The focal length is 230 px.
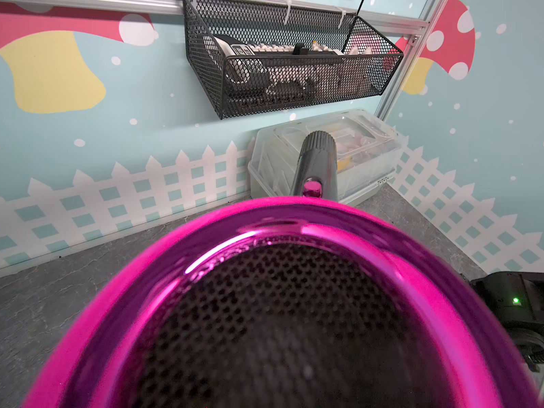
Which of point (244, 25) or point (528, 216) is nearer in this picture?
point (244, 25)

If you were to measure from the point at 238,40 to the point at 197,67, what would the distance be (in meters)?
0.078

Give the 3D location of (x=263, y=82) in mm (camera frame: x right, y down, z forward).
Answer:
(-11, -165, 328)

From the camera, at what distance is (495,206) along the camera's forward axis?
0.605m

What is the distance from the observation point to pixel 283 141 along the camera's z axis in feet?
1.623

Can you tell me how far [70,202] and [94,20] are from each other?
0.313 meters

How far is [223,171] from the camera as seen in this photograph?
0.619 meters

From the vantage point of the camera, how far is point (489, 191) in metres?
0.609

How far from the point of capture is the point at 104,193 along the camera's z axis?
49.3cm

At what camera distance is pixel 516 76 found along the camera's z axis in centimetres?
50.0

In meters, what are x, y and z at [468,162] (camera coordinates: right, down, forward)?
(0.580, -0.115, 0.631)

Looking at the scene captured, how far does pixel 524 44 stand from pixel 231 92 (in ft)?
2.259

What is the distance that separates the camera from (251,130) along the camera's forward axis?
57.9 cm

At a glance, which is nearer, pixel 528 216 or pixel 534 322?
pixel 534 322

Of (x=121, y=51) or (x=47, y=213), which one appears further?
(x=47, y=213)

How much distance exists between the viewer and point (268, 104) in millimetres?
345

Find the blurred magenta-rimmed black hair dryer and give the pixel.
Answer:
[275,299]

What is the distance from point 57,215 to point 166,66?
13.65 inches
